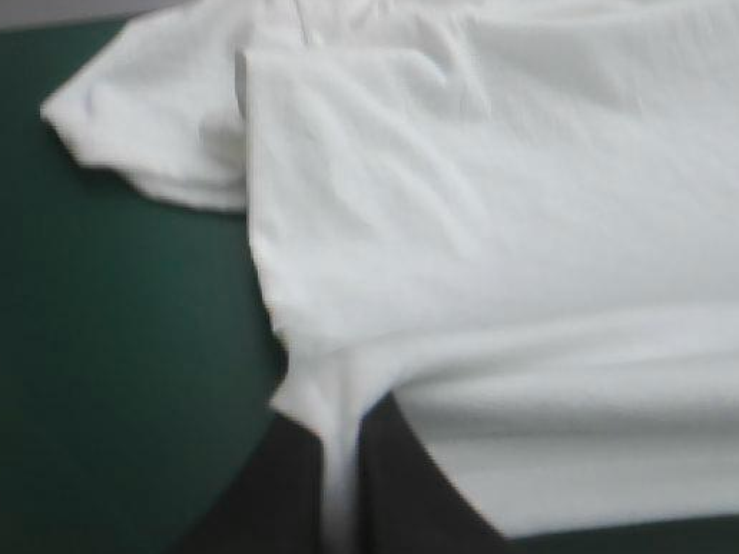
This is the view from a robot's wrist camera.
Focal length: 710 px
For pixel 288,493 versus pixel 192,317, the deeper object is pixel 192,317.
Checking pixel 259,371 against pixel 206,35, the farther from the camera turns out to be pixel 206,35.
The distance between the lens and pixel 126,387 is 27.2 cm.
From where the picture was taken, pixel 152,480 is about 25.8 cm away.
Pixel 131,162 has a depth from the camera of 30.1 cm.
